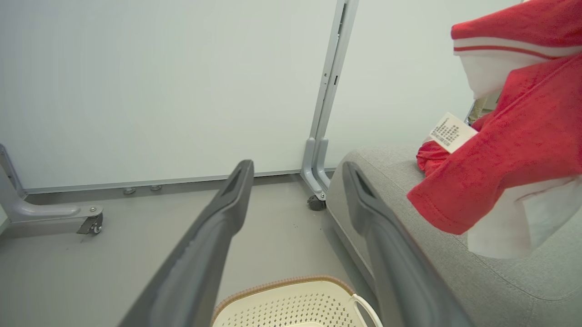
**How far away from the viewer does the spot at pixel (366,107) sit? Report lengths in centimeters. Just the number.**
97.5

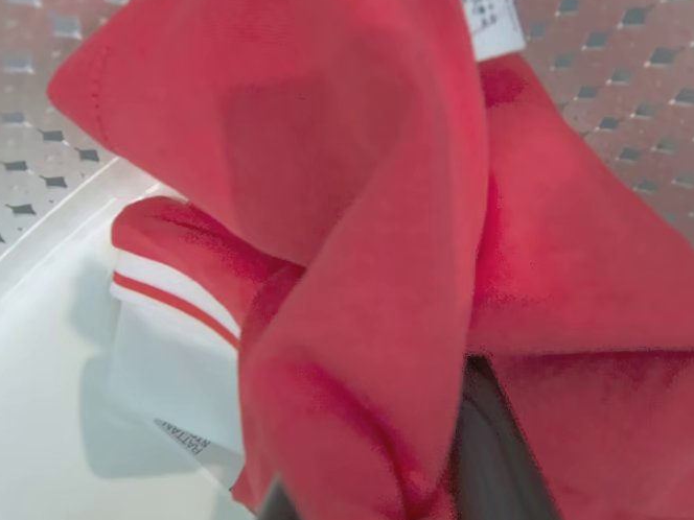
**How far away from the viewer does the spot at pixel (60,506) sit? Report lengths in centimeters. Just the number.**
18.7

